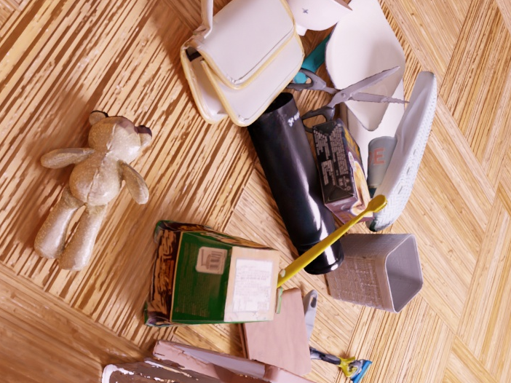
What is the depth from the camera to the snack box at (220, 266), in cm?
73.2
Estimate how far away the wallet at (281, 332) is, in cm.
85.0
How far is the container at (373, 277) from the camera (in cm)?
96.2
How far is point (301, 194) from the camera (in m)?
0.843
